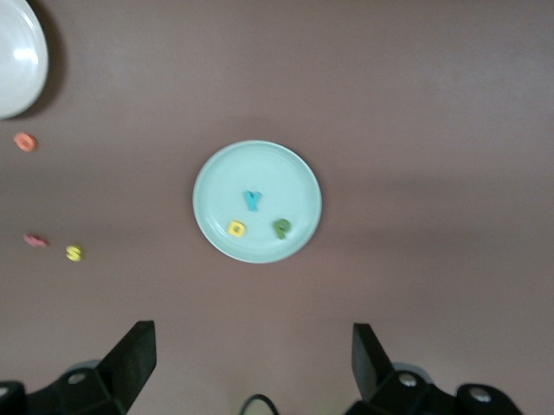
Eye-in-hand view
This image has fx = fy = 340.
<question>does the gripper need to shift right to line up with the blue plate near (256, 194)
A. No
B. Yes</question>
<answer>A</answer>
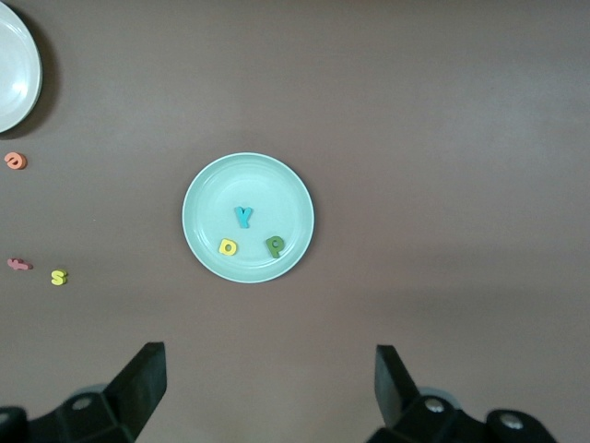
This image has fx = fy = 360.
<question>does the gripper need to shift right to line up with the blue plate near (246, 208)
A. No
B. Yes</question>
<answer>A</answer>
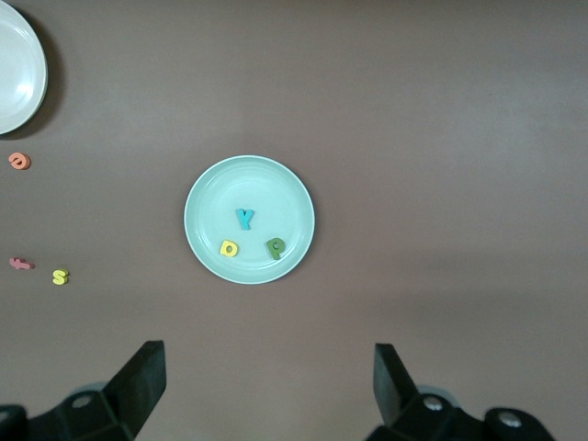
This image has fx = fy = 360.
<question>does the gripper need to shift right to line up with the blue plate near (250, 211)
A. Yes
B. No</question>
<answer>B</answer>
